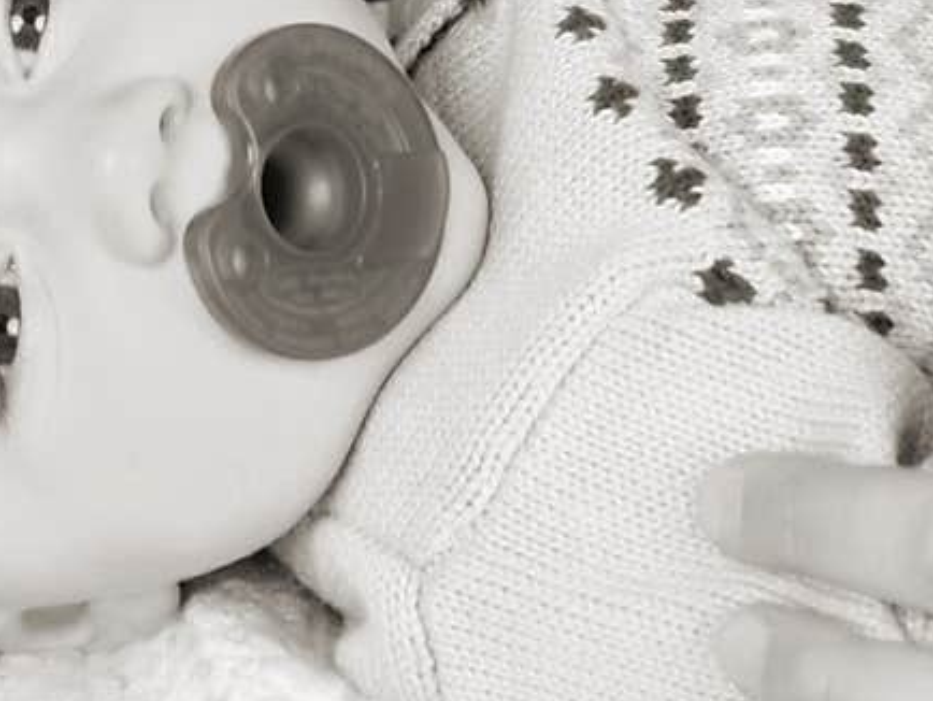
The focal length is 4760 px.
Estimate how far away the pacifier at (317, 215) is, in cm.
61.4
